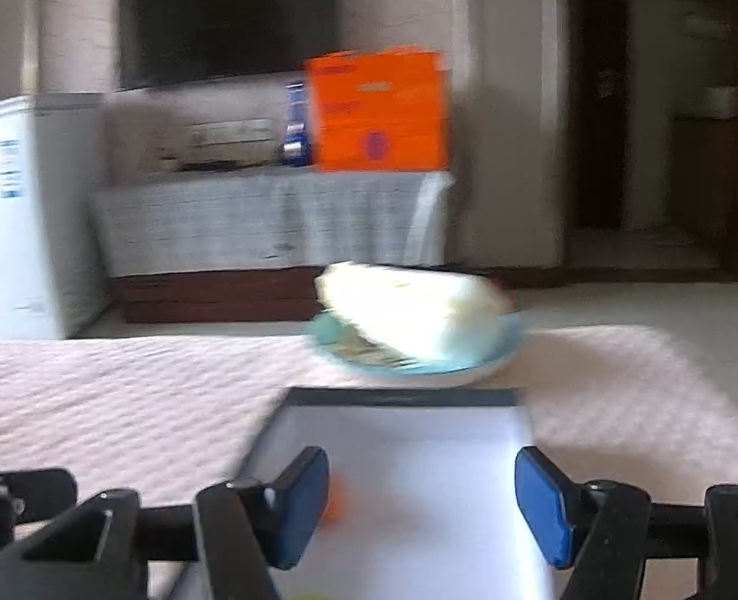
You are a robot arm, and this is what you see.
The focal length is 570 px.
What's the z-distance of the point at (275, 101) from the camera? 214.1 centimetres
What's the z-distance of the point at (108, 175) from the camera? 216.8 centimetres
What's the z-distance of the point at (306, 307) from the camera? 192.9 centimetres
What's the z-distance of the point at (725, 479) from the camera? 33.0 centimetres
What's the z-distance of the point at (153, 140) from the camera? 220.9 centimetres
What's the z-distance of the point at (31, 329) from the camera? 180.0 centimetres
